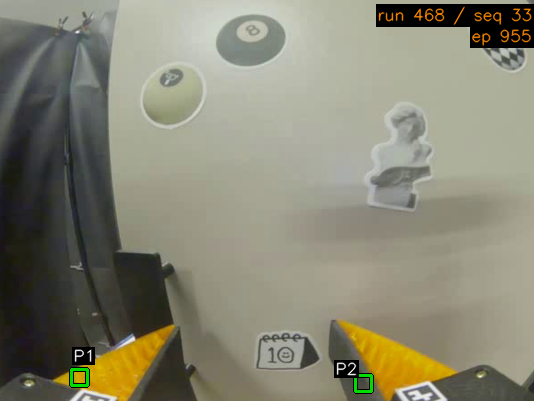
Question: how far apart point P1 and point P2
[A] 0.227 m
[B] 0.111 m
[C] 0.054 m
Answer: B

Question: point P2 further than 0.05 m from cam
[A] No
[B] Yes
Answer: B

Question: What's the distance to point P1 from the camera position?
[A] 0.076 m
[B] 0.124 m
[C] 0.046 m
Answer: A

